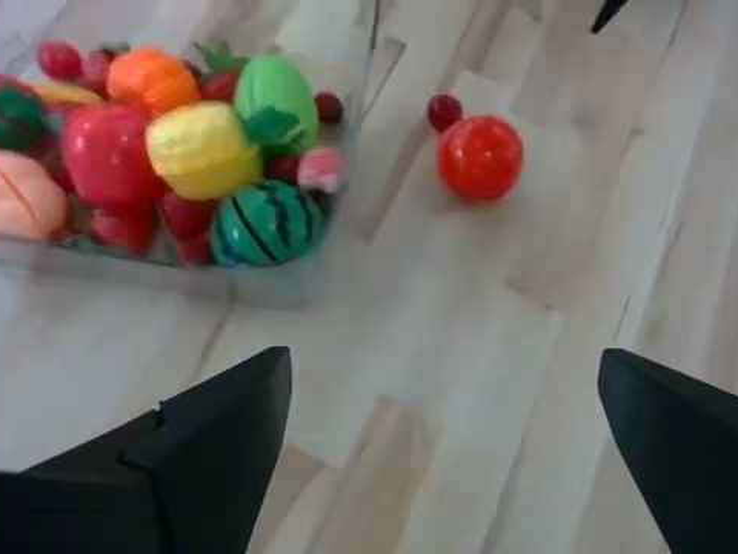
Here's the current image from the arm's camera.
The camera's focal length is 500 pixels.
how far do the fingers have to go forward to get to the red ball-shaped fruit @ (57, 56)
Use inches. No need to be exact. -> Approx. 10 in
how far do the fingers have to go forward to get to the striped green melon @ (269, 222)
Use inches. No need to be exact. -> Approx. 6 in
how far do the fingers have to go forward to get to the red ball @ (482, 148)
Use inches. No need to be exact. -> Approx. 8 in
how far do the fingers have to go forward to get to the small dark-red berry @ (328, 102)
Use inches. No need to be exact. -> Approx. 10 in
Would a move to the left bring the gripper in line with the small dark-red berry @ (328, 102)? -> Yes
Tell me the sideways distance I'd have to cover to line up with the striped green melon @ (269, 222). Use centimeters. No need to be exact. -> Left by 8 cm
